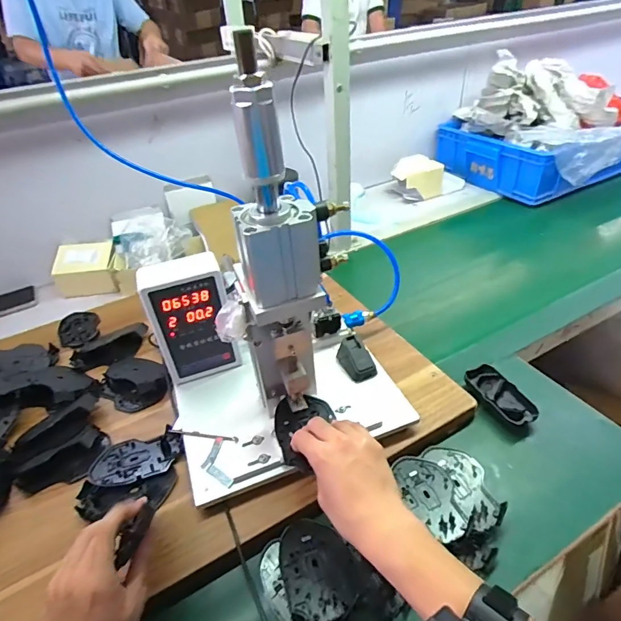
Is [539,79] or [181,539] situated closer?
[181,539]

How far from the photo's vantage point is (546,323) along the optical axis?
2.568 ft

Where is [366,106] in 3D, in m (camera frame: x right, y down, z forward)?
(0.150, -0.547, 1.156)

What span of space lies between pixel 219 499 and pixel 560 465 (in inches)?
17.42

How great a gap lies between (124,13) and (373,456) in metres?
2.29

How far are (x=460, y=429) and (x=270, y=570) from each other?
1.045ft

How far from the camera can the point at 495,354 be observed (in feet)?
2.38

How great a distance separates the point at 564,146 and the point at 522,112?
178mm

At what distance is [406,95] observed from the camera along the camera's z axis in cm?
123.0

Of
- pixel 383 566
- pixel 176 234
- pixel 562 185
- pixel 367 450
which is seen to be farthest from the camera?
pixel 562 185

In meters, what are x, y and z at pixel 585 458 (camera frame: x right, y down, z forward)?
(0.366, 0.197, 0.573)

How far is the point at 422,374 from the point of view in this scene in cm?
66.5

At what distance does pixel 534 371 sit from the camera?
27.40 inches

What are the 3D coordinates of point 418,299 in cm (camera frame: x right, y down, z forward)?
(27.4, -2.7, 109.0)

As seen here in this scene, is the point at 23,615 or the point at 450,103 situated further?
the point at 450,103

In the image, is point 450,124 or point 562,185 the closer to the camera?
point 562,185

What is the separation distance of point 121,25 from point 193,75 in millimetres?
1356

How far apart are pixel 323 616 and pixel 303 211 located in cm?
39.8

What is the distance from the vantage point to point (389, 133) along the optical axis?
124.4 centimetres

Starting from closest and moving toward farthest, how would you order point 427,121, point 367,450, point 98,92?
point 367,450
point 98,92
point 427,121

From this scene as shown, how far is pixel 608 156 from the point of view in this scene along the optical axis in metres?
1.06

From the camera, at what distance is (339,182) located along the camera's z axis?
0.94 meters

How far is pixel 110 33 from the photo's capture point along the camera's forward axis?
74.68 inches
